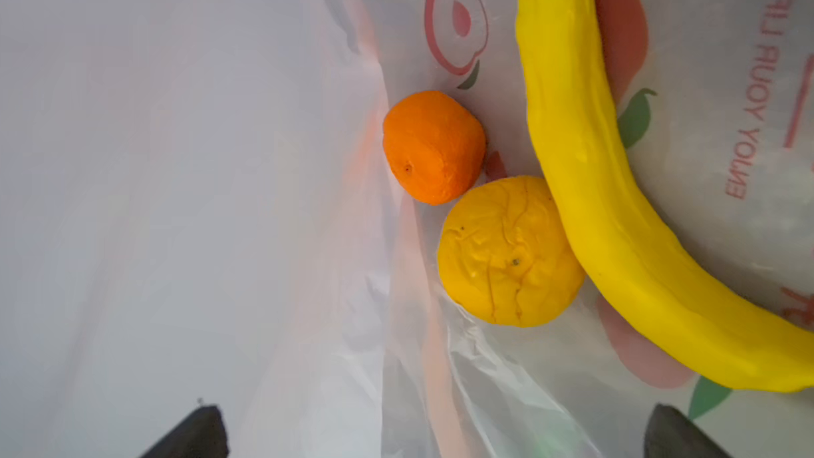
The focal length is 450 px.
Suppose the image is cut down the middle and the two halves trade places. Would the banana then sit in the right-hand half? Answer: No
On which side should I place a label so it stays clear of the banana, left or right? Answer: Left
